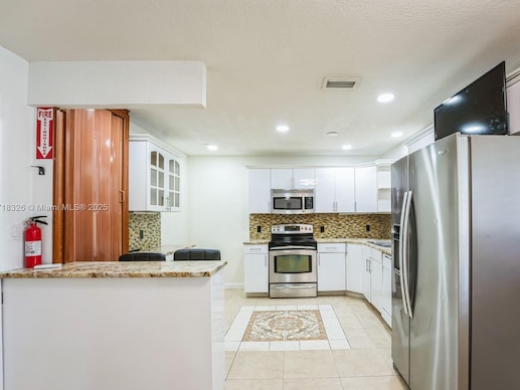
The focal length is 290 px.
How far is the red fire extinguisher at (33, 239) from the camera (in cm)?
200.2
